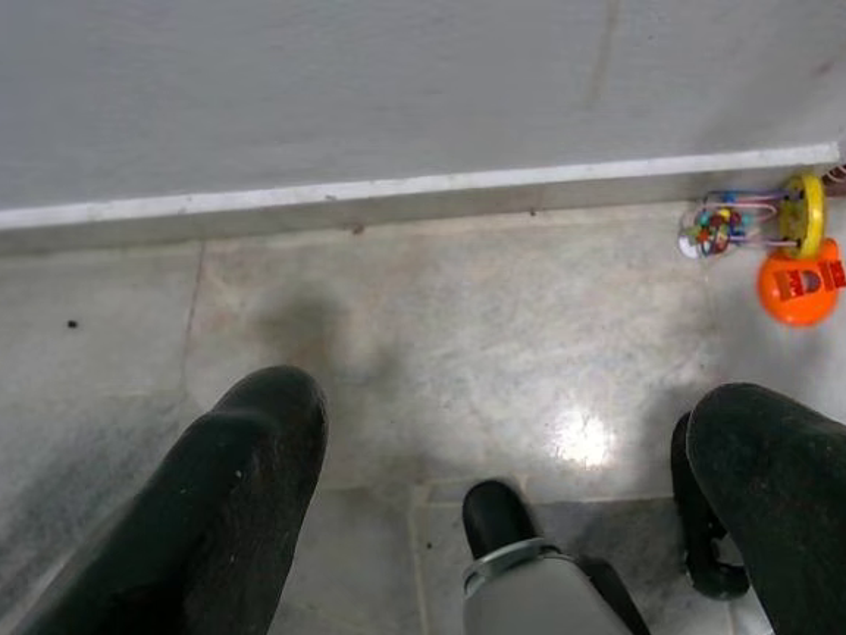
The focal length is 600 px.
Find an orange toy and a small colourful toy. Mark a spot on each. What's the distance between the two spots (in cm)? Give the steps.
Orange toy: pixel (796, 290), depth ≈ 63.9 cm
Small colourful toy: pixel (729, 219), depth ≈ 65.9 cm
Offset in the image plane ≈ 10.3 cm
Depth offset = 65.9 - 63.9 = 2.0 cm
Total distance = √(offset in the image plane² + depth offset²) = √(10.3² + 2.0²) = 10.5 cm
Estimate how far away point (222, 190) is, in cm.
57.8
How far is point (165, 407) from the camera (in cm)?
67.0
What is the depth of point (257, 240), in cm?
68.1
